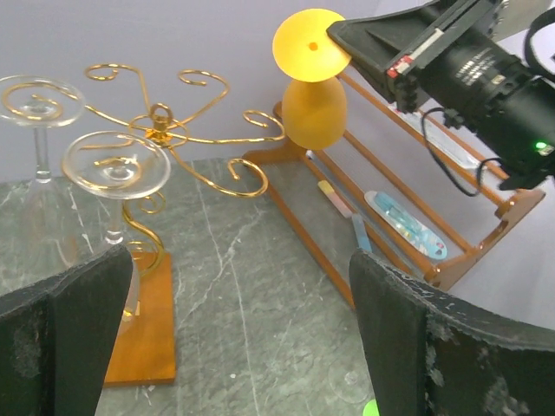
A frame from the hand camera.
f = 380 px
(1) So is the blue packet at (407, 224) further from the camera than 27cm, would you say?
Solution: yes
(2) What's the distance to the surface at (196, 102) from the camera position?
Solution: It's roughly 75.6cm from the lens.
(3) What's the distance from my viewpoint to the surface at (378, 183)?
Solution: 74.8cm, roughly.
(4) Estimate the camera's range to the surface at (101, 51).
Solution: The depth is 58.7cm.
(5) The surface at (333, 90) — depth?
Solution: About 38.5cm from the camera.
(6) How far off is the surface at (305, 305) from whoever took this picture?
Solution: Estimated at 65.9cm.
